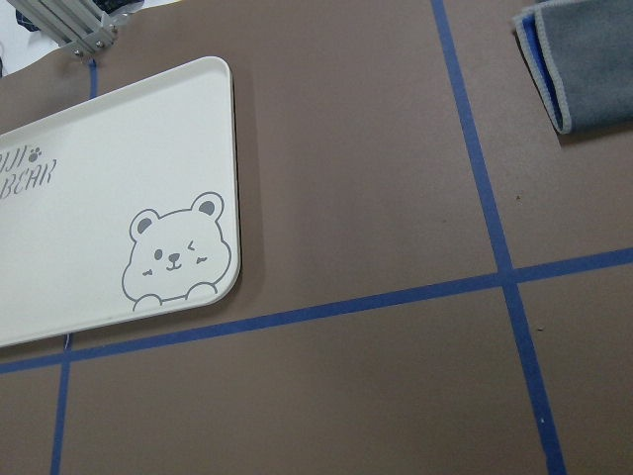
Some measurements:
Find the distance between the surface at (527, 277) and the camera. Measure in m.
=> 0.313 m
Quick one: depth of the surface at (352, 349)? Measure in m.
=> 0.338 m
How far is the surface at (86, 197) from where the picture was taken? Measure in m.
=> 0.486 m
